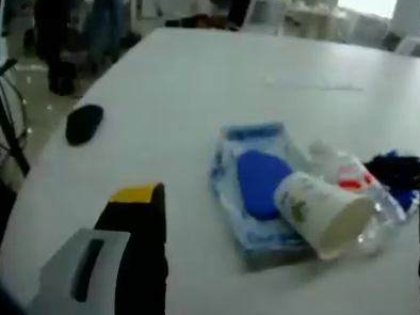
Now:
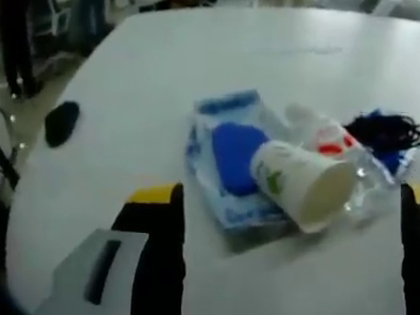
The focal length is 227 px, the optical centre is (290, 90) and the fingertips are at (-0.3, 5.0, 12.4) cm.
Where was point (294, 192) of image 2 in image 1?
[316, 222]
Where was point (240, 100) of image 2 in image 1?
[265, 131]
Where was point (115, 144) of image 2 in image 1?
[138, 156]
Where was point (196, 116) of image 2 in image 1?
[223, 142]
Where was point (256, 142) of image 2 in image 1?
[281, 173]
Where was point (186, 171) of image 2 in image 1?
[209, 193]
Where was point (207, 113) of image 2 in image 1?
[234, 140]
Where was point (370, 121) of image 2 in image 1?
[387, 161]
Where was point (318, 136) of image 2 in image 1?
[339, 171]
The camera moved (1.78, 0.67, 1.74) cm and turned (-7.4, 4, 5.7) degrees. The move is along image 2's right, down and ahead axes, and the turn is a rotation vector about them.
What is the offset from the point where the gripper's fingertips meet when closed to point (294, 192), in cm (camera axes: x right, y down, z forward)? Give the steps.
Same point in image 1: (316, 222)
Lens distortion: too large to triangulate
Depth by eye ≈ 16.2 cm
Right of the camera ≈ 0.3 cm
Down from the camera ≈ 7.9 cm
Offset = (right, down, depth) − fingertips = (0.3, 7.9, 16.2) − (-0.3, 5.0, 12.4) = (0.6, 2.9, 3.8) cm
Would closing now pinch that exact spot? no
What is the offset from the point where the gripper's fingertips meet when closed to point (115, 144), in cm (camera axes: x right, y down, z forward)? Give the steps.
Same point in image 1: (138, 156)
Lens distortion: too large to triangulate
Depth by eye ≈ 23.8 cm
Right of the camera ≈ -24.2 cm
Down from the camera ≈ 7.5 cm
Offset = (right, down, depth) − fingertips = (-24.2, 7.5, 23.8) − (-0.3, 5.0, 12.4) = (-23.9, 2.5, 11.4) cm
Would closing now pinch that exact spot? no
